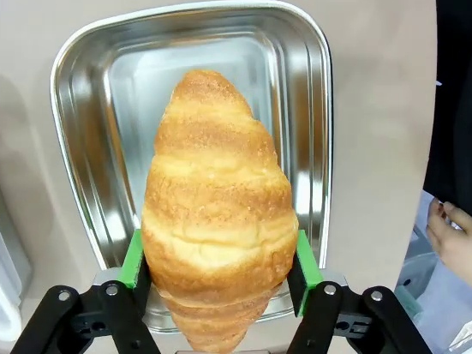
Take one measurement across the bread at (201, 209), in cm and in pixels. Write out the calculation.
Actual size: about 5.8 cm
Edges: (145, 201), (296, 225)
Apparent size = sqrt((296 - 145)^2 + (225 - 201)^2) = 153 px
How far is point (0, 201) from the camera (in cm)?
18.8
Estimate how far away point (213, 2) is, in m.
0.116
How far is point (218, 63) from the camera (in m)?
0.178
